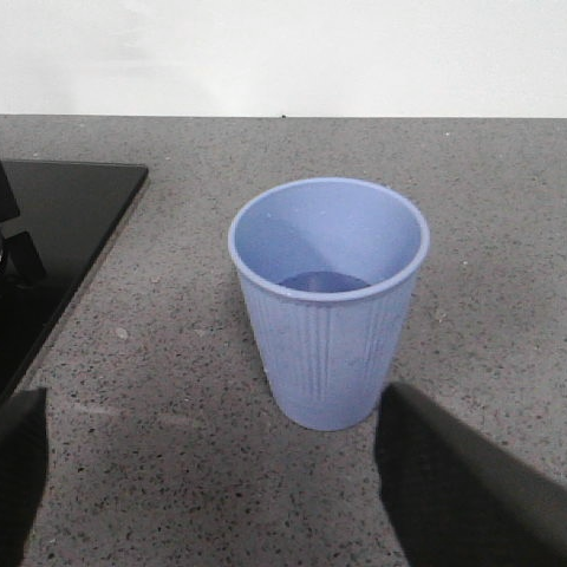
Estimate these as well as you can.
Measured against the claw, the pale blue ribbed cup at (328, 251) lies right.
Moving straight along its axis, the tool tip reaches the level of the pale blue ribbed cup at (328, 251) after 18 cm.
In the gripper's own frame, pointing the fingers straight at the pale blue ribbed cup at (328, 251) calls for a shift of 6 cm right and 2 cm down.
